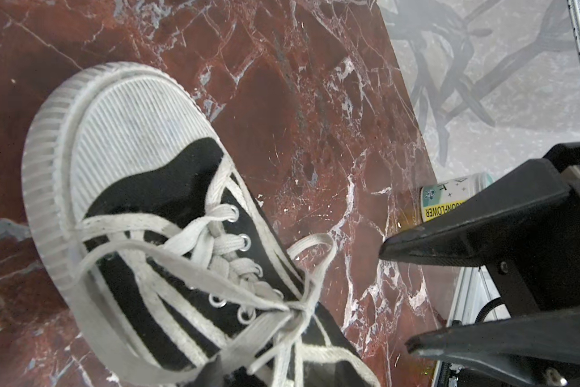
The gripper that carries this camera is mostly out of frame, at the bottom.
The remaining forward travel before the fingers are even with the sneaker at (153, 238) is 1.9 inches.
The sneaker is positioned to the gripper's left.
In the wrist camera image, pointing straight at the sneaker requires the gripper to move up.
